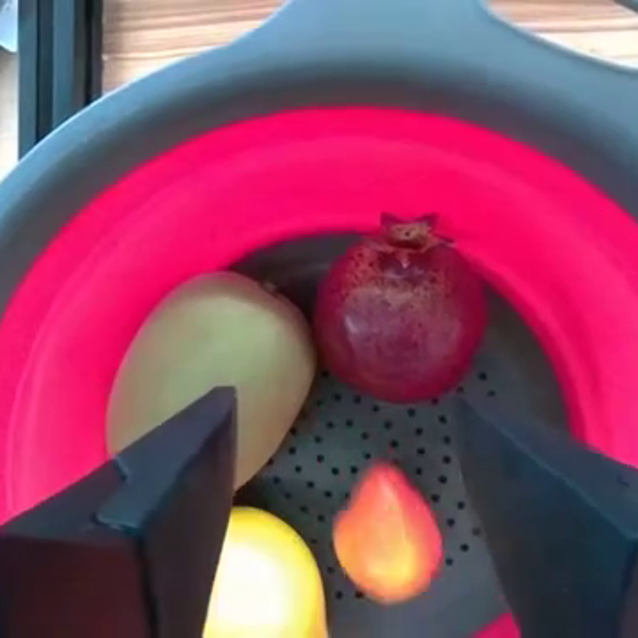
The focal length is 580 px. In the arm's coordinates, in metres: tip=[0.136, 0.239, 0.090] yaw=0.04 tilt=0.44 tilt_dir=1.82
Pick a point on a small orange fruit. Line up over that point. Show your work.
Small orange fruit: pixel (387, 530)
Going straight down, the gripper lands at: (349, 400)
Offset right in the picture ~ 0.012 m
Offset up in the picture ~ -0.037 m
Picture right, in the arm's axes = (cos(yaw), sin(yaw)) = (cos(0.04), sin(0.04)) = (0.999, 0.040)
Picture up, in the arm's axes = (-sin(yaw), cos(yaw)) = (-0.040, 0.999)
Move = offset right * picture right + offset up * picture up = 0.012 * (0.999, 0.040) + (-0.037) * (-0.040, 0.999) = (0.013, -0.036) m
Goal = tip + move = (0.136, 0.239) + (0.013, -0.036) = (0.149, 0.203) m
Length of the move = sqrt(0.013**2 + (-0.036)**2) = 0.038 m
Lined up before the move (within 0.02 m)? 0.038 >= 0.02, so no
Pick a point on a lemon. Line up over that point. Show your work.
Lemon: pixel (254, 575)
Going straight down, the gripper lands at: (349, 400)
Offset right in the picture ~ -0.027 m
Offset up in the picture ~ -0.048 m
Picture right, in the arm's axes = (cos(yaw), sin(yaw)) = (cos(0.04), sin(0.04)) = (0.999, 0.040)
Picture up, in the arm's axes = (-sin(yaw), cos(yaw)) = (-0.040, 0.999)
Move = offset right * picture right + offset up * picture up = -0.027 * (0.999, 0.040) + (-0.048) * (-0.040, 0.999) = (-0.025, -0.049) m
Goal = tip + move = (0.136, 0.239) + (-0.025, -0.049) = (0.111, 0.190) m
Length of the move = sqrt((-0.025)**2 + (-0.049)**2) = 0.055 m
Lined up before the move (within 0.02 m)? 0.055 >= 0.02, so no
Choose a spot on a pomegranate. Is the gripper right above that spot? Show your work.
Pomegranate: pixel (399, 323)
Going straight down, the gripper lands at: (349, 400)
Offset right in the picture ~ 0.014 m
Offset up in the picture ~ 0.022 m
Picture right, in the arm's axes = (cos(yaw), sin(yaw)) = (cos(0.04), sin(0.04)) = (0.999, 0.040)
Picture up, in the arm's axes = (-sin(yaw), cos(yaw)) = (-0.040, 0.999)
Move = offset right * picture right + offset up * picture up = 0.014 * (0.999, 0.040) + 0.022 * (-0.040, 0.999) = (0.013, 0.023) m
Goal = tip + move = (0.136, 0.239) + (0.013, 0.023) = (0.149, 0.262) m
Length of the move = sqrt(0.013**2 + 0.023**2) = 0.026 m
Lined up (within 0.02 m)? 0.026 >= 0.02, so no
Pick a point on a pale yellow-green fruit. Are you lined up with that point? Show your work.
Pale yellow-green fruit: pixel (210, 362)
Going straight down, the gripper lands at: (349, 400)
Offset right in the picture ~ -0.038 m
Offset up in the picture ~ 0.013 m
Picture right, in the arm's axes = (cos(yaw), sin(yaw)) = (cos(0.04), sin(0.04)) = (0.999, 0.040)
Picture up, in the arm's axes = (-sin(yaw), cos(yaw)) = (-0.040, 0.999)
Move = offset right * picture right + offset up * picture up = -0.038 * (0.999, 0.040) + 0.013 * (-0.040, 0.999) = (-0.038, 0.011) m
Goal = tip + move = (0.136, 0.239) + (-0.038, 0.011) = (0.098, 0.250) m
Length of the move = sqrt((-0.038)**2 + 0.011**2) = 0.040 m
Lined up (within 0.02 m)? 0.040 >= 0.02, so no
